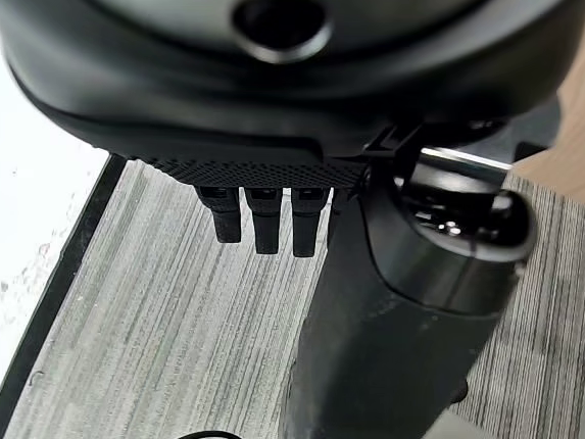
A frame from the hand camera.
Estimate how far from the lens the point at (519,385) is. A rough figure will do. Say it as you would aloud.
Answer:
Twenty inches.
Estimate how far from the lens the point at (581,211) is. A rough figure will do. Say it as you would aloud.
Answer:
Twenty-two inches.
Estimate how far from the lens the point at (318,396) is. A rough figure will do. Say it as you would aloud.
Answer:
Three inches.
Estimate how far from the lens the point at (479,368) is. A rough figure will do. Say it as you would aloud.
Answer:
Twenty inches.
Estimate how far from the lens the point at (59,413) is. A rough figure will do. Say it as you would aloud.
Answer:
Twenty-three inches.
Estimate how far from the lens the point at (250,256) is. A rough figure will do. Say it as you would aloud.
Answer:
Twenty-six inches.
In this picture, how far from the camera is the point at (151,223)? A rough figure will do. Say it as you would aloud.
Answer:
Twenty-eight inches.
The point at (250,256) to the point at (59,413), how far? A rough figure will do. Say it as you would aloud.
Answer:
Nineteen inches.
